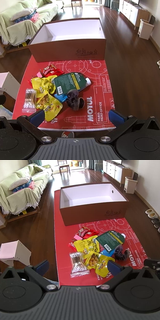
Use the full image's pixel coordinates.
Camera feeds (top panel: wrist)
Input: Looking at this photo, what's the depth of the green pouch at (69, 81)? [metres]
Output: Looks like 0.361 metres.
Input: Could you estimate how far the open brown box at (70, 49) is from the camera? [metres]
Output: It's about 0.419 metres away.
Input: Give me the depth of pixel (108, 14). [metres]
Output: Estimated at 2.575 metres.
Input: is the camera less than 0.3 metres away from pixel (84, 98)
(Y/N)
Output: N
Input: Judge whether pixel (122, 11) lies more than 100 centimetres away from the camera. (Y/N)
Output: Y
